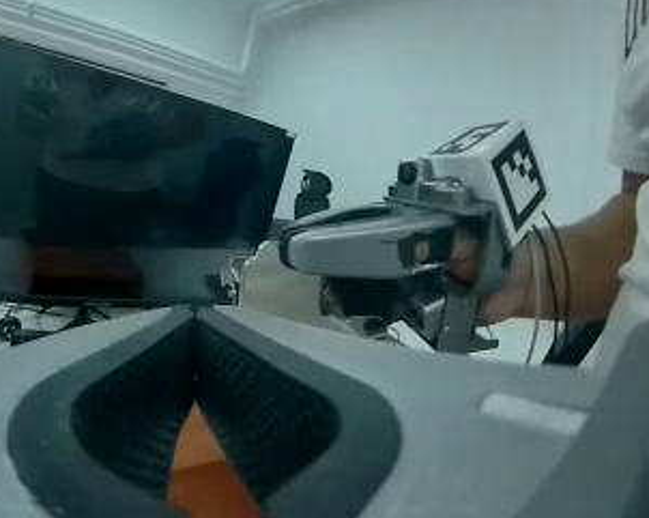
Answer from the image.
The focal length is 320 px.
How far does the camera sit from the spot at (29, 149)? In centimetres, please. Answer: 27.3 centimetres
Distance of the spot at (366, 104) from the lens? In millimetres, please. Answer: 2702 millimetres
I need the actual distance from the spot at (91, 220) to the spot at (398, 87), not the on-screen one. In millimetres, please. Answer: 2684 millimetres
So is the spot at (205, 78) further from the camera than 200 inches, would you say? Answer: no
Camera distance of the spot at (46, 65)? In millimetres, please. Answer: 240 millimetres
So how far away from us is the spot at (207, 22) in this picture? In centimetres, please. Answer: 285.1 centimetres
